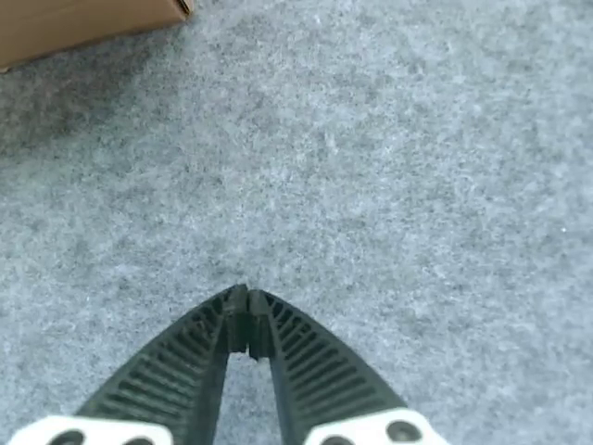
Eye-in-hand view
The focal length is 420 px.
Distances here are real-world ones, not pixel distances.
Straight-line distance, the spot at pixel x=107, y=329 to the spot at pixel x=220, y=300: 5.1 cm.
From the lens, the spot at pixel x=186, y=305 is about 14.0 cm away.
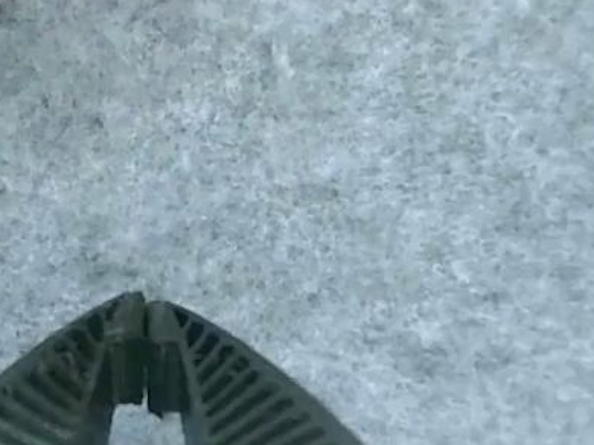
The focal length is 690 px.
Straight-line distance, the spot at pixel x=11, y=404 to the spot at pixel x=111, y=238: 5.0 cm.
From the lens, the spot at pixel x=11, y=404 is about 9.3 cm away.
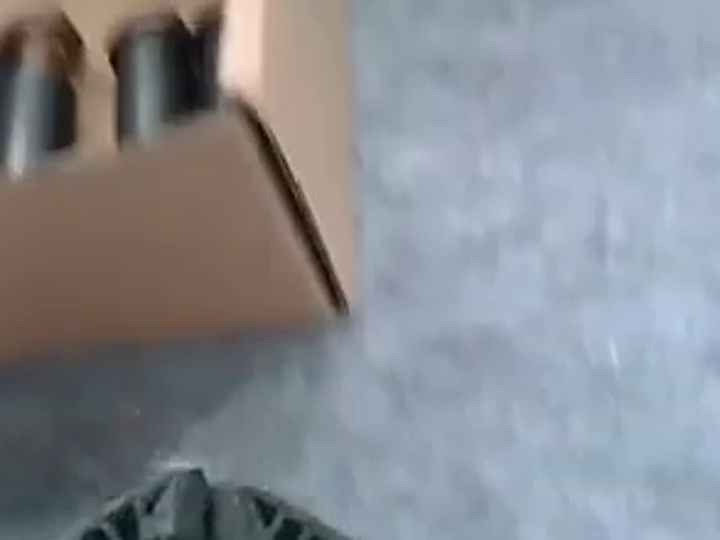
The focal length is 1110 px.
Straight-line distance, the spot at pixel x=269, y=119 to the spot at pixel x=374, y=18: 9.5 cm.
From the lens, the spot at pixel x=374, y=18 is about 24.7 cm away.
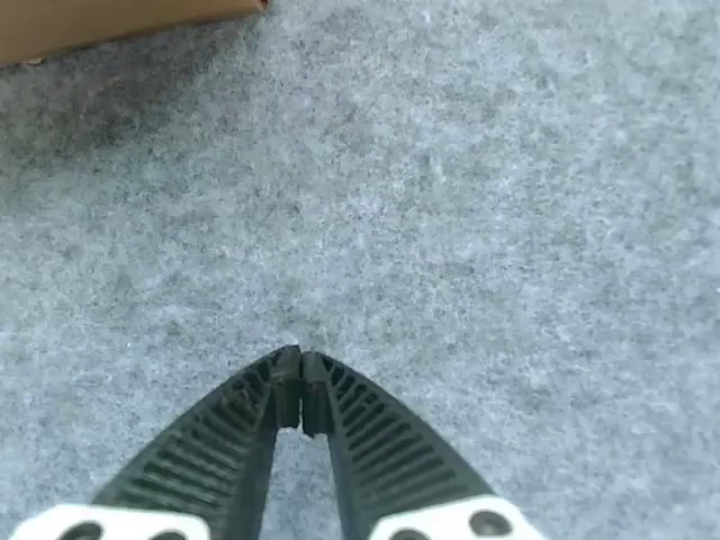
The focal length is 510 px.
Straight-line distance, the spot at pixel x=323, y=187 to the spot at pixel x=306, y=30: 4.8 cm.
From the lens, the spot at pixel x=306, y=30 is about 15.0 cm away.
